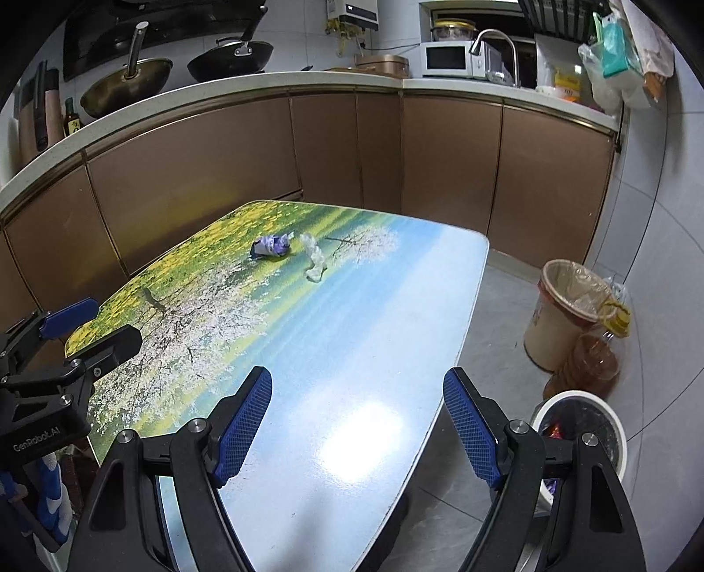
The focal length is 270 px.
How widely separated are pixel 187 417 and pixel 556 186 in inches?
46.57

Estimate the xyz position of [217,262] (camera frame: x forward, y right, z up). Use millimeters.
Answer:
(419, -240, 63)

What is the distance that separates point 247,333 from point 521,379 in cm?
77.4

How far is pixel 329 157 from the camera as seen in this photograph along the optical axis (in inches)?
32.44

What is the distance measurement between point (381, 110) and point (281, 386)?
1075 millimetres

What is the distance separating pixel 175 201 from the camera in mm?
507

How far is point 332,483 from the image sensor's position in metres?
0.166

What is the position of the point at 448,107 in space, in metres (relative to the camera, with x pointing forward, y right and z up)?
(0.848, 0.367, 0.776)

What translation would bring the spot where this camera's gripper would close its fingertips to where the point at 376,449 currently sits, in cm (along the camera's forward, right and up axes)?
(5.7, 1.3, -7.9)

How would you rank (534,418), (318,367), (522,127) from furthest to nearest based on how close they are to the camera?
(522,127), (534,418), (318,367)

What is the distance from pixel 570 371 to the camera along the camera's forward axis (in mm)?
521

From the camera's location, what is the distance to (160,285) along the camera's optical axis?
0.383 meters

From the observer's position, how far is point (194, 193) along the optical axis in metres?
0.538

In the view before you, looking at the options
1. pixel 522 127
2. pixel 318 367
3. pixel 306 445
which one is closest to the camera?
pixel 306 445

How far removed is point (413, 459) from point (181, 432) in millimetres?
170

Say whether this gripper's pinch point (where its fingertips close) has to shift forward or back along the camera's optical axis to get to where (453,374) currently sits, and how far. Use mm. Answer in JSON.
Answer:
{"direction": "back", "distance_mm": 27}

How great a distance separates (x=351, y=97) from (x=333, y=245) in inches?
27.77

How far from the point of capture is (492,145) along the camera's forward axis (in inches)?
32.92

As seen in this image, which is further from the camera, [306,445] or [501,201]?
[501,201]

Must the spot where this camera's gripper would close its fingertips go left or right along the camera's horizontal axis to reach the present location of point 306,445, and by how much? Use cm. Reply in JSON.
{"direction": "left", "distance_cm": 4.1}

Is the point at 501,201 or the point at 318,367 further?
the point at 501,201

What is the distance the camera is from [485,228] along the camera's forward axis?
1064 mm

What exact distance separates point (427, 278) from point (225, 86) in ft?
2.113

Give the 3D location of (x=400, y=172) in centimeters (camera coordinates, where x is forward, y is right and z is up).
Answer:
(116.8, 20.0, 59.9)

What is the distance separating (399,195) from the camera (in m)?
1.239

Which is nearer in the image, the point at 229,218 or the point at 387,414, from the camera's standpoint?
the point at 387,414

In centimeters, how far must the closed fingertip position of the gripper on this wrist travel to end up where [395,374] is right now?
12.0
